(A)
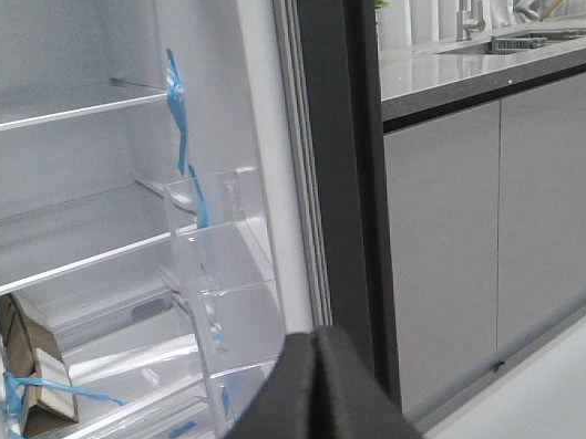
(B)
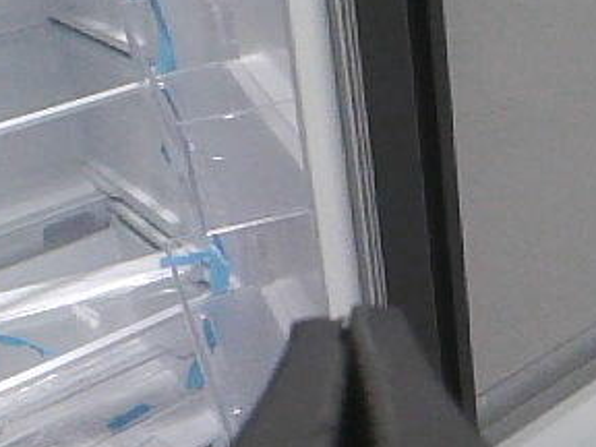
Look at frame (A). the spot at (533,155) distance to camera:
1.264 metres
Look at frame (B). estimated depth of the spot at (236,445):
0.088 metres
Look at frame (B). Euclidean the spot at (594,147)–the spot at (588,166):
0.028 metres
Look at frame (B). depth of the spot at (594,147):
1.429 metres
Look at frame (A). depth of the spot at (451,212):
1.156 metres
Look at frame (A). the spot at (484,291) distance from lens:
1.275 metres
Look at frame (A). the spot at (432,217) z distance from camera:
1.126 metres
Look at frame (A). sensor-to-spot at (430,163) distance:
1.084 metres
